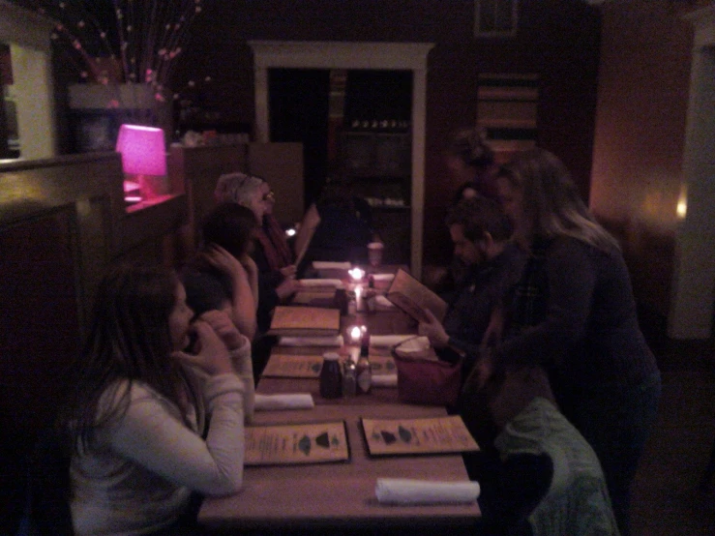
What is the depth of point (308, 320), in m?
2.723
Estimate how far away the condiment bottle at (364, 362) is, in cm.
208.0
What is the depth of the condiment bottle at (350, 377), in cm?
205.3
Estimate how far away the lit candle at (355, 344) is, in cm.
256.8
